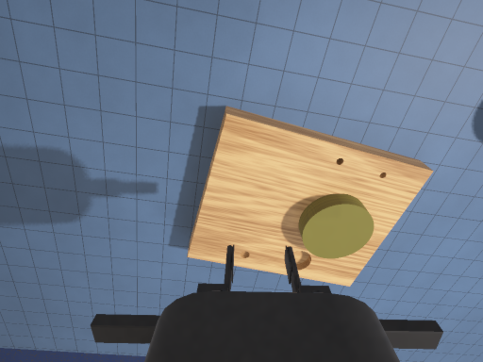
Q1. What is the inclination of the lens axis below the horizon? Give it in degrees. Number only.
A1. 59

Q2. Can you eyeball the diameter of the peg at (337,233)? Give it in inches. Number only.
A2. 2.2

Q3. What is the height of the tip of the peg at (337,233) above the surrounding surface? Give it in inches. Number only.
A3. 0.6

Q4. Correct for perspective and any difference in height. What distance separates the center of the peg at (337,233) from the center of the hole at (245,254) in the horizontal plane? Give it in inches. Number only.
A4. 3.1

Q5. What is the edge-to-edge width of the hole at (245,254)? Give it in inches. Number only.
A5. 0.3

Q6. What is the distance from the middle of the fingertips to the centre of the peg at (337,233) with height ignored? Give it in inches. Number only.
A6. 2.9

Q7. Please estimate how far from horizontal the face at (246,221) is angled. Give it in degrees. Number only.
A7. 0

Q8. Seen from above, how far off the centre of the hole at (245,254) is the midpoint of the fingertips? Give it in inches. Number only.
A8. 2.6

